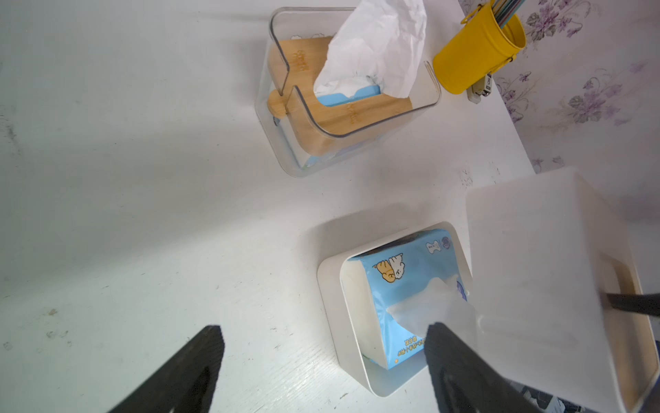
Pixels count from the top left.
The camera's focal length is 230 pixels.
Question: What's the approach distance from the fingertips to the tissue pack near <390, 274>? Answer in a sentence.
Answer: To be level with the tissue pack near <390, 274>, the gripper must still advance 11.4 cm.

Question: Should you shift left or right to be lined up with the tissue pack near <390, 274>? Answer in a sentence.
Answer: To grasp the tissue pack near <390, 274>, the jaws have to slide right.

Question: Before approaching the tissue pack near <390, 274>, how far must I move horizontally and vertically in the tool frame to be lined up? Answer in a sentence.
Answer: In the gripper's own frame, pointing the fingers straight at the tissue pack near <390, 274> calls for a shift of 6.5 cm right and 7.6 cm down.

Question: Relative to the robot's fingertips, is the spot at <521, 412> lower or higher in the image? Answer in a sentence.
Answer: In the image, the spot at <521, 412> appears lower than the robot's fingertips.

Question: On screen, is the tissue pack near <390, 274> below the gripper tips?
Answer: No.

